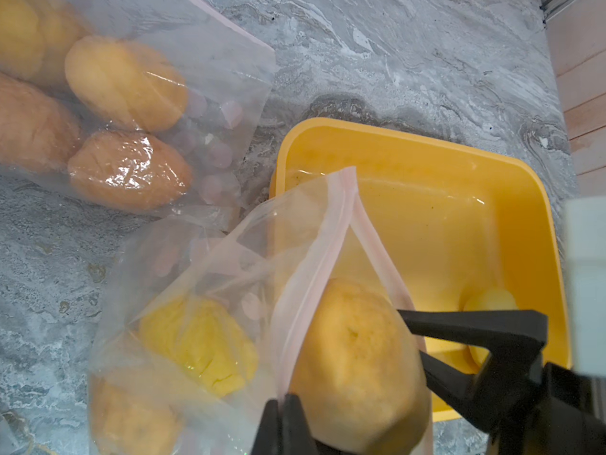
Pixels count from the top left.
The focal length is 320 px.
Seen from the camera, which is farther off, the point at (x=450, y=89) or the point at (x=529, y=175)?
The point at (x=450, y=89).
Q: distance between the point at (x=340, y=153) and the point at (x=441, y=445)?
319 millimeters.
For the point at (x=340, y=153) and the point at (x=59, y=107), how much farther from the camera is the first?
117 millimeters.
What's the depth to the point at (x=576, y=185)?
567 millimeters.
Judging from the image, how far is the point at (x=59, y=107) from the point at (x=576, y=185)?
720 millimeters.
What depth does the camera see the point at (x=232, y=11) at?
353 millimeters.
